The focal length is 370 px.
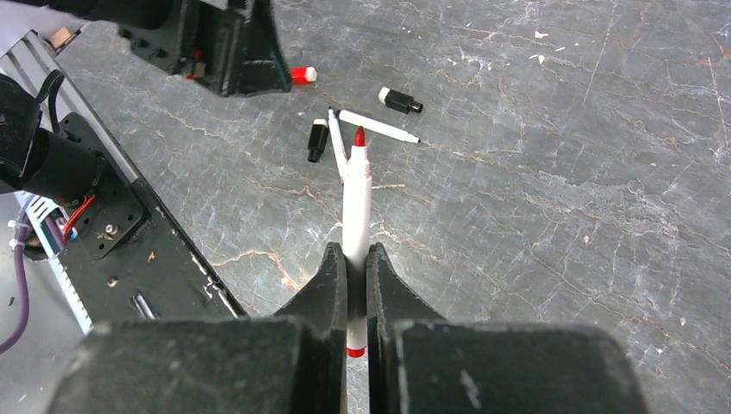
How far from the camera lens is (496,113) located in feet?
1.02

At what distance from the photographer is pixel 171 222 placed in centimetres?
36.6

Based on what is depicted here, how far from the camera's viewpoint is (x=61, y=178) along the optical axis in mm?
357

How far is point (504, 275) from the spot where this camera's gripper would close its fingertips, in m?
0.16

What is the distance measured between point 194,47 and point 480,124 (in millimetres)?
221

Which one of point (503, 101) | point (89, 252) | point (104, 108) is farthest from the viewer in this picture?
point (104, 108)

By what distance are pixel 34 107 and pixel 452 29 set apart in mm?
382

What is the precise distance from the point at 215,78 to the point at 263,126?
13.5 cm

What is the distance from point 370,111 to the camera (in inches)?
13.50

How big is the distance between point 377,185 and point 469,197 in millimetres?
77

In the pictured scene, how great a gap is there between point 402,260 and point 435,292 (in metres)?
0.04

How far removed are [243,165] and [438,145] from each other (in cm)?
18.6

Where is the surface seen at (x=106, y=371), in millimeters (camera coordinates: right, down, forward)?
(-22, 14, 32)

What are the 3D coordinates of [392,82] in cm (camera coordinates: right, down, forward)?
(2.7, -11.7, 34.6)

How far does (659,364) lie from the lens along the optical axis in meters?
0.23

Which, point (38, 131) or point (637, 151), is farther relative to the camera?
point (38, 131)

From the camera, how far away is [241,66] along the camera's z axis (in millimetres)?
234

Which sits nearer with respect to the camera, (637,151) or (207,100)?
(637,151)

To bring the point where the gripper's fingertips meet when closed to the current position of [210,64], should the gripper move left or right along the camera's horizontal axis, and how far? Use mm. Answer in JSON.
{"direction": "left", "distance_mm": 96}

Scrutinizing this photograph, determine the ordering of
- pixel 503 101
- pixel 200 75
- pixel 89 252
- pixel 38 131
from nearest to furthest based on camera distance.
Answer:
pixel 200 75
pixel 503 101
pixel 38 131
pixel 89 252

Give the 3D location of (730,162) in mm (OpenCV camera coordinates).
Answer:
(252, -31, 254)

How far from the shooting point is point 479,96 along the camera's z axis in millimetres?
319

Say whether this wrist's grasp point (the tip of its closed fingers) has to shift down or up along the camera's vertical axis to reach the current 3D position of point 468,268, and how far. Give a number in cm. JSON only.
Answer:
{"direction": "down", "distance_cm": 2.8}

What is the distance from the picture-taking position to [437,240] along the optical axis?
0.29 metres

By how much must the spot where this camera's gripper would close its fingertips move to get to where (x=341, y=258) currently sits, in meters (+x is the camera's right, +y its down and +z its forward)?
(-0.006, 0.000, -0.026)

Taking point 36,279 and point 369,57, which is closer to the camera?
point 369,57

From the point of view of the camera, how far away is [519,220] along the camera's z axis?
279mm
